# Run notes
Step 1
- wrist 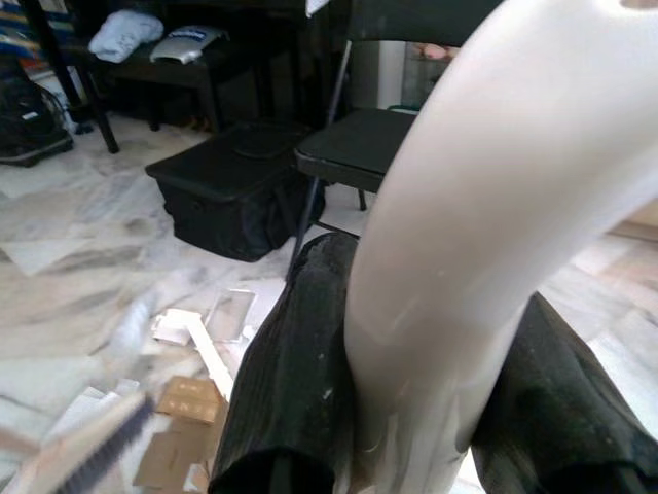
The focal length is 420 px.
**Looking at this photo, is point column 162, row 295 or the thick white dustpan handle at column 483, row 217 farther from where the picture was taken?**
point column 162, row 295

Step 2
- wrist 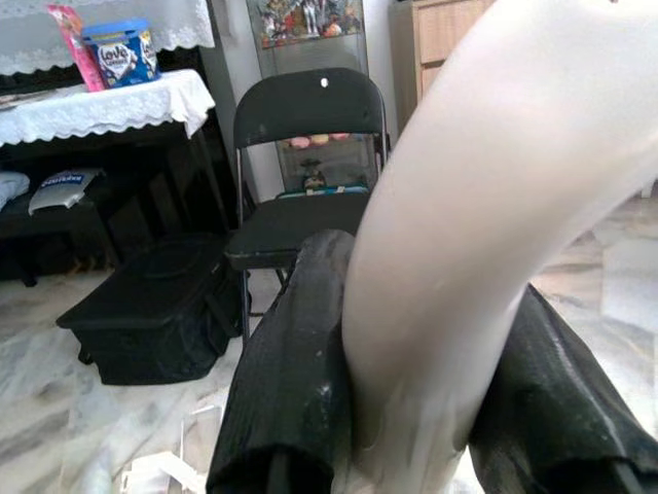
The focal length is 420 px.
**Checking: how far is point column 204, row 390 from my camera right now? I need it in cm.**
105.6

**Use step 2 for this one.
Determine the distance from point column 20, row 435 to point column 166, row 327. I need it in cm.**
46.6

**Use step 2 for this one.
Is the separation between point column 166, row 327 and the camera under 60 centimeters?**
nope

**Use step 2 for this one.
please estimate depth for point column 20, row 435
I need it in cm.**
101.8

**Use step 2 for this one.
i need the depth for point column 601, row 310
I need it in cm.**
111.2

